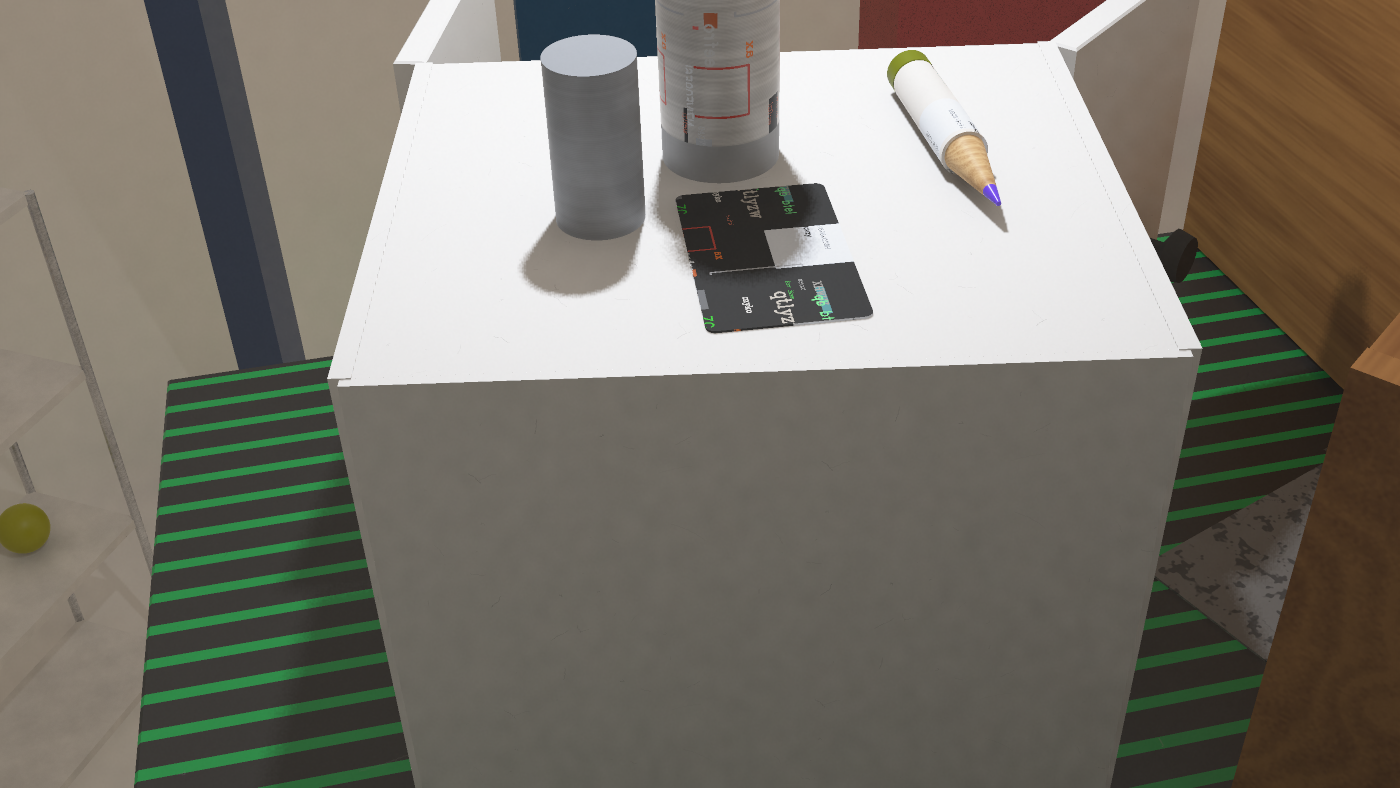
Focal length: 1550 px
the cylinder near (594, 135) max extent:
68 millimeters
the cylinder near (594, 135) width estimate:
31 millimeters
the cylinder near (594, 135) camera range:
510 millimeters
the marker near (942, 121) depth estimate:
563 millimeters
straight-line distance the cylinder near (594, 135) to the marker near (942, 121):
134 millimeters
